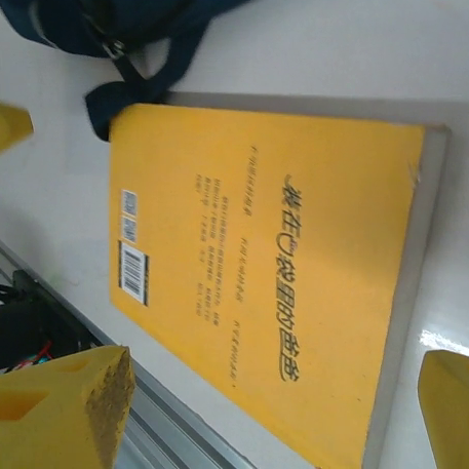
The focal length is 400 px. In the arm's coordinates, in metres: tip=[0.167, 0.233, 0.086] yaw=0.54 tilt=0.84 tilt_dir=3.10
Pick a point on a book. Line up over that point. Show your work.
Book: pixel (273, 264)
Where the gripper would land: (399, 313)
Offset right in the image: about -0.056 m
Offset up in the image: about 0.011 m
Image right, in the arm's axes = (cos(yaw), sin(yaw)) = (cos(0.54), sin(0.54)) = (0.858, 0.514)
Image up, in the arm's axes = (-sin(yaw), cos(yaw)) = (-0.514, 0.858)
Move = offset right * image right + offset up * image up = -0.056 * (0.858, 0.514) + 0.011 * (-0.514, 0.858) = (-0.054, -0.019) m
Target = tip + move = (0.167, 0.233) + (-0.054, -0.019) = (0.113, 0.214) m
Length of the move = sqrt((-0.054)^2 + (-0.019)^2) = 0.057 m
Already lined up (within 0.02 m)? 0.057 >= 0.02, so no
